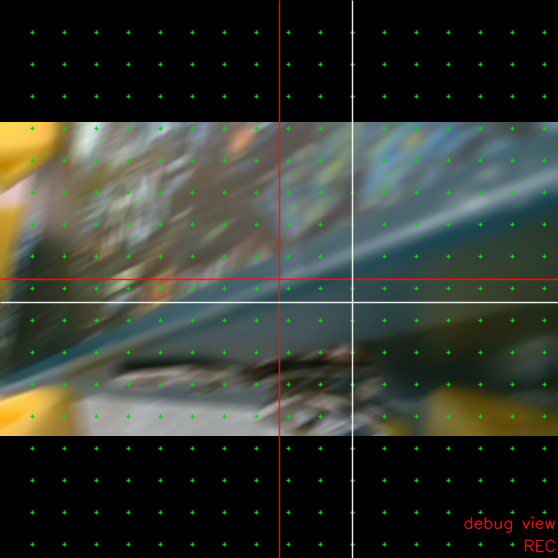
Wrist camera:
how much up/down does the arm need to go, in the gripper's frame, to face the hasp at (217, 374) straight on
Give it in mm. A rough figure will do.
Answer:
up 11
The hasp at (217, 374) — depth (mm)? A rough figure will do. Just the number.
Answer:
87
